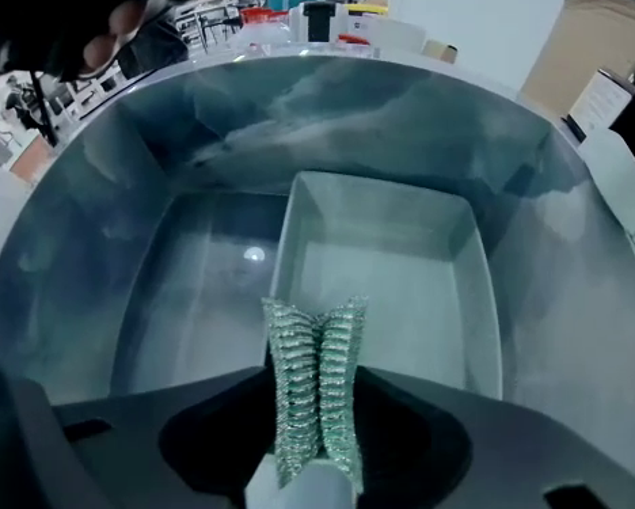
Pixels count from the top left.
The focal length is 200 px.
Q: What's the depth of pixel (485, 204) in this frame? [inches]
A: Seen from the camera, pixel (485, 204) lies at a depth of 7 inches.
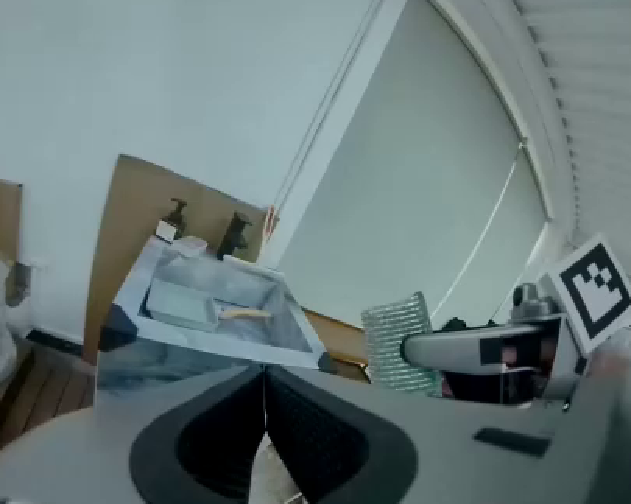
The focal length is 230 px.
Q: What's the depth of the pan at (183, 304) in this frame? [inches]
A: Seen from the camera, the pan at (183, 304) lies at a depth of 24 inches.
